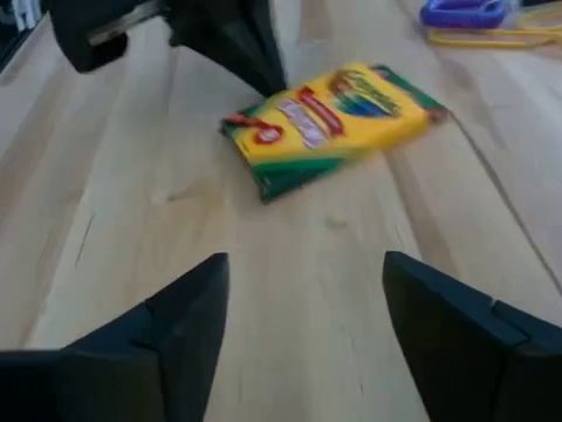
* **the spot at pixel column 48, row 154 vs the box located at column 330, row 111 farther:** spot at pixel column 48, row 154
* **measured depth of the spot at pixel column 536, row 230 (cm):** 16
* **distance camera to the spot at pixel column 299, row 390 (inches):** 5
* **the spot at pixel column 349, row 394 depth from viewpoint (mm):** 134
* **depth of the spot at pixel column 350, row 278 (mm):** 162
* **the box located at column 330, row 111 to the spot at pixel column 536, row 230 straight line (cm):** 12
